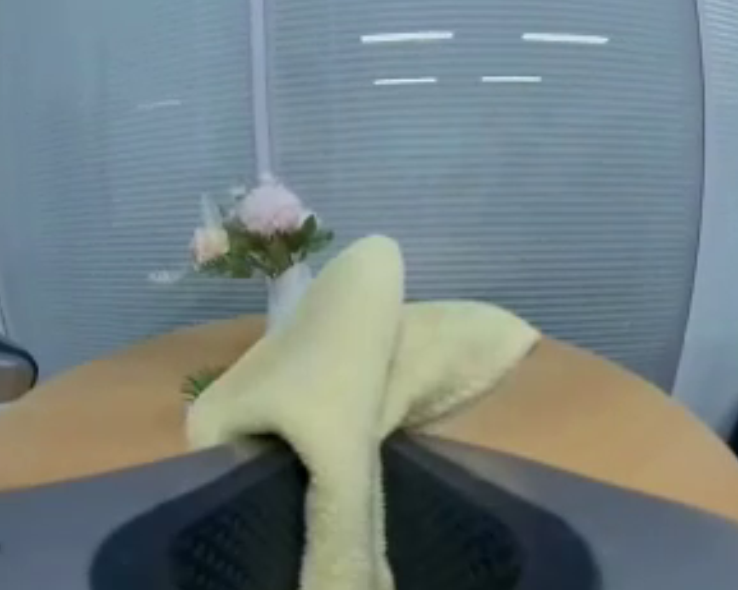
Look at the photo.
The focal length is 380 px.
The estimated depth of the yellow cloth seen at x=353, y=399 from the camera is 10 centimetres.
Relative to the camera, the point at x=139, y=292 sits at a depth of 97 centimetres.
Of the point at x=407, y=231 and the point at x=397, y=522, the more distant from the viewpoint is the point at x=407, y=231.
